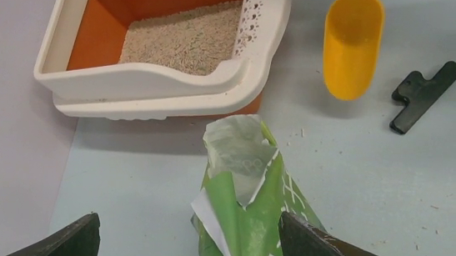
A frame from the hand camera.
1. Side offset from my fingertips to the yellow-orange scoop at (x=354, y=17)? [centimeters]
18.1 cm to the right
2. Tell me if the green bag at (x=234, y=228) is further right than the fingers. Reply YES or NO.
YES
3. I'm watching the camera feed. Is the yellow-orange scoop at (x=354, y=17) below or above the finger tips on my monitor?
above
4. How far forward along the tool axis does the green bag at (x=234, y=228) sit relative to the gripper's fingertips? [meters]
about 0.010 m
